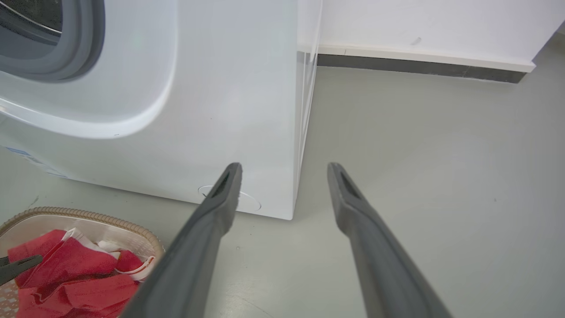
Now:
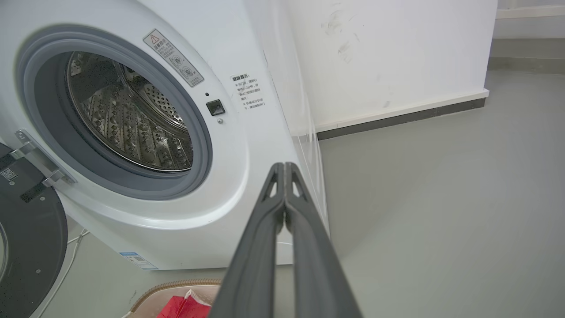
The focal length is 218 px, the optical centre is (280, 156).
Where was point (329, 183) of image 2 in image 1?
[312, 122]
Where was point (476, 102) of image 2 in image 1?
[513, 75]
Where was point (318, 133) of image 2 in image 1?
[319, 55]
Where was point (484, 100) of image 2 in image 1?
[522, 76]
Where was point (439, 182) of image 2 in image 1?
[444, 157]
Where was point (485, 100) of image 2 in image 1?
[524, 76]
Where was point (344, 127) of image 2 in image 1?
[351, 56]
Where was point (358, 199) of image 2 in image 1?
[342, 152]
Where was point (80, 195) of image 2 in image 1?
out of view
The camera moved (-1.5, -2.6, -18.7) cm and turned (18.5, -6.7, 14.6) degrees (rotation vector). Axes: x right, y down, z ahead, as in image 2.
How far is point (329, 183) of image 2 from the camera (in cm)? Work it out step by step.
Match in image 1: (312, 122)
Lens distortion: small
With the camera's turn undone = (312, 122) rotated by (-18.5, 6.7, -14.6) degrees = (338, 182)
Shift in x = 338 - 329 = 9 px, too small to triangulate
Estimated depth ≈ 79.8 cm
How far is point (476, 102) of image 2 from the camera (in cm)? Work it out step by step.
Match in image 1: (513, 75)
Lens distortion: too large to triangulate
Estimated depth ≈ 83.1 cm
